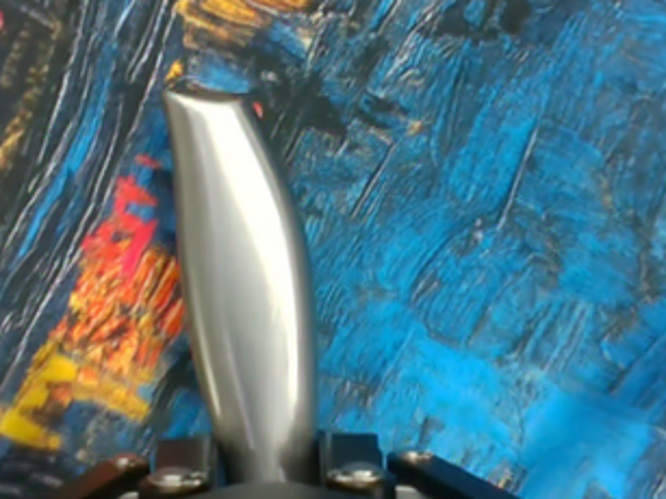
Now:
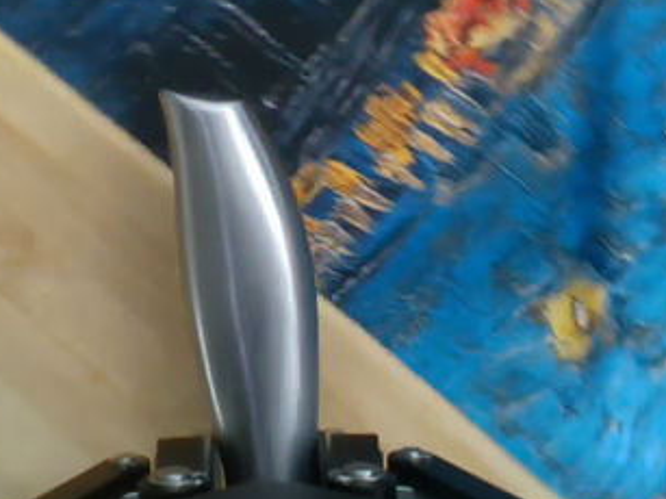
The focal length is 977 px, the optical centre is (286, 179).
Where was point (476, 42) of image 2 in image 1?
out of view
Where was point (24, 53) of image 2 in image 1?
out of view
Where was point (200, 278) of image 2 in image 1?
moved
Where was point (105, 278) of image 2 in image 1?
out of view
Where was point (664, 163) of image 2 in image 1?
out of view
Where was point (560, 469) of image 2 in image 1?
out of view
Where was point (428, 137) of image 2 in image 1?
out of view
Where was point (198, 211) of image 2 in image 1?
moved
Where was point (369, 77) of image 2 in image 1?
out of view
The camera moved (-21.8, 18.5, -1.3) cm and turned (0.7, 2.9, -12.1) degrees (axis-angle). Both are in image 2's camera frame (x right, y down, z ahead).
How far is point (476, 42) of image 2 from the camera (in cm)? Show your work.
In image 1: out of view, so can't triangulate
Depth by eye ≈ 29.4 cm
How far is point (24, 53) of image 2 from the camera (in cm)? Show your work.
In image 1: out of view, so can't triangulate
Depth by eye ≈ 29.6 cm
